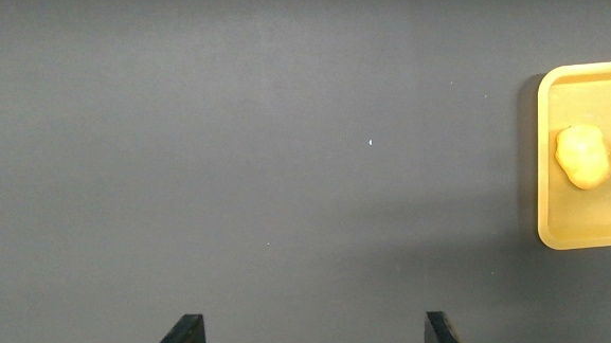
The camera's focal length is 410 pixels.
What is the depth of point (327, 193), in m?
0.620
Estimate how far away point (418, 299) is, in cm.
65.1
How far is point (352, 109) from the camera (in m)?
0.597
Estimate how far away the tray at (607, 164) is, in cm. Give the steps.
Actual span ≈ 26.5 cm
Edge pixels: (607, 62), (607, 245)
Span in the image = 245 - 62 = 183 px
Distance from the camera = focal length * actual span / span in the image = 410 * 26.5 / 183 = 59.4 cm
